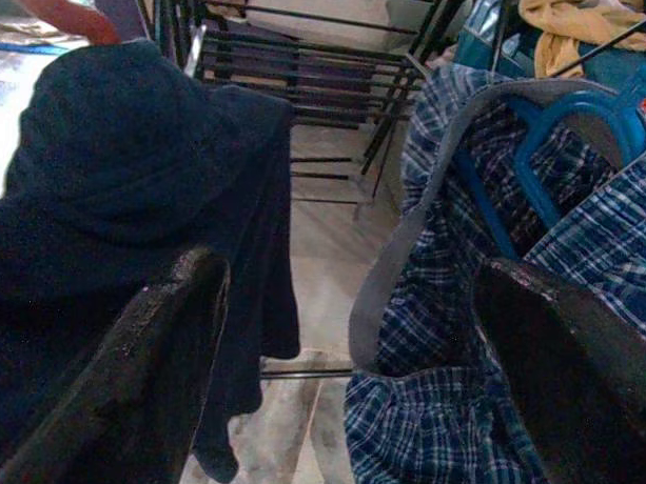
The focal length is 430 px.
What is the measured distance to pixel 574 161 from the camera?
0.222 m

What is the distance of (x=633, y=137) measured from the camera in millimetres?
179

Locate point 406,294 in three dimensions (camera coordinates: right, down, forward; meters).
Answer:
(0.064, 0.040, 0.330)

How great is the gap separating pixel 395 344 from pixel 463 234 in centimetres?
10.3

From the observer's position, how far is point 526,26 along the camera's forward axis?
30.68 inches

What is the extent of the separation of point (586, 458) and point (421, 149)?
0.908ft

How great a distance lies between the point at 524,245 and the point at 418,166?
0.105m

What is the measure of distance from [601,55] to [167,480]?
82.5 cm

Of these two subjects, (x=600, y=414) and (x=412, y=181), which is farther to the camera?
(x=412, y=181)

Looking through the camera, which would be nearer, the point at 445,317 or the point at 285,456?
the point at 445,317

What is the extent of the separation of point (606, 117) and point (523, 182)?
0.188 feet

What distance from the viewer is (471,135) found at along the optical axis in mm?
278

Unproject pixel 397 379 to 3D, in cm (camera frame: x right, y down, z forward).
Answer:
(5.2, 9.5, 29.6)

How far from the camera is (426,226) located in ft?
1.021

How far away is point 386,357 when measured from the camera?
335 mm

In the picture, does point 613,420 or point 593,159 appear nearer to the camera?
point 613,420

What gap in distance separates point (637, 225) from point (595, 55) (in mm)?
631

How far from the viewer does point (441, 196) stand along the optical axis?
30.0 centimetres

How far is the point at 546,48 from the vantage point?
0.723 m

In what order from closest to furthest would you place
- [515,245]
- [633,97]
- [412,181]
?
[633,97] < [515,245] < [412,181]

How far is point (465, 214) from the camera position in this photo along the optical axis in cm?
28.7

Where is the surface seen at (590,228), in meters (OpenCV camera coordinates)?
(0.113, -0.006, 0.178)

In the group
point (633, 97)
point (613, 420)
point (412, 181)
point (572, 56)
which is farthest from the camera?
point (572, 56)
